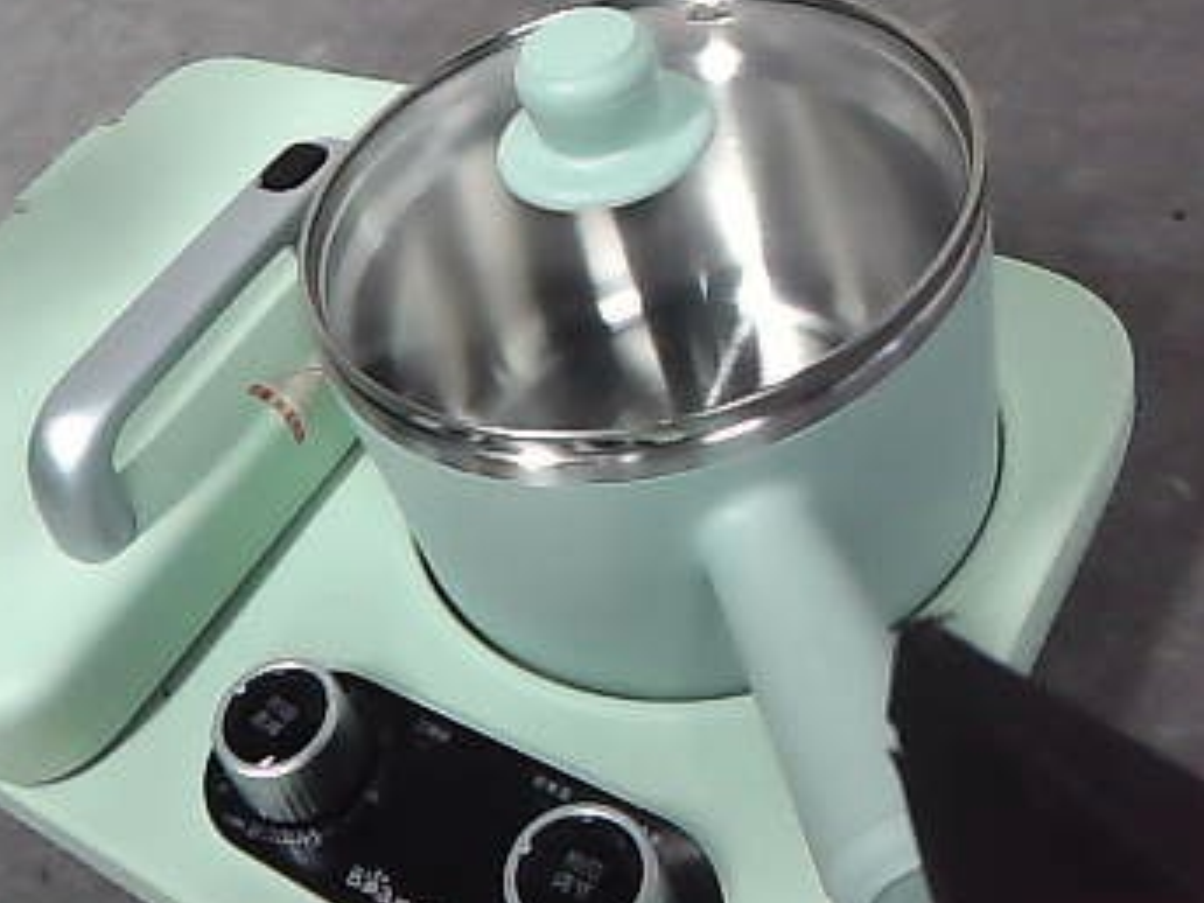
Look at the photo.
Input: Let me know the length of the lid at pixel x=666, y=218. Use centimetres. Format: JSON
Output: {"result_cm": 15.5}
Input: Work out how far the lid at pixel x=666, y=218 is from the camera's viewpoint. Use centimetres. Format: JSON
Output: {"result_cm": 35.2}
